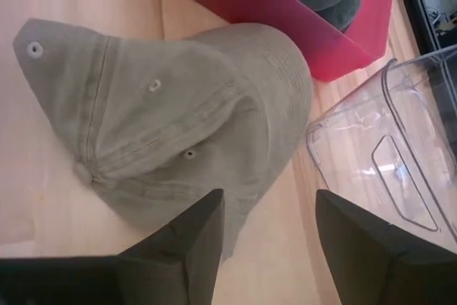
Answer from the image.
Prompt: How far forward of the tool tip is the container @ (453, 174), along the tool axis, in millimetres?
Response: 244

Prompt: Are the gripper fingertips closer than 110 mm to the tan hat?
Response: Yes.

Prompt: what sideways move puts the gripper in line with the container @ (453, 174), in millimetres?
Response: 272 to the right

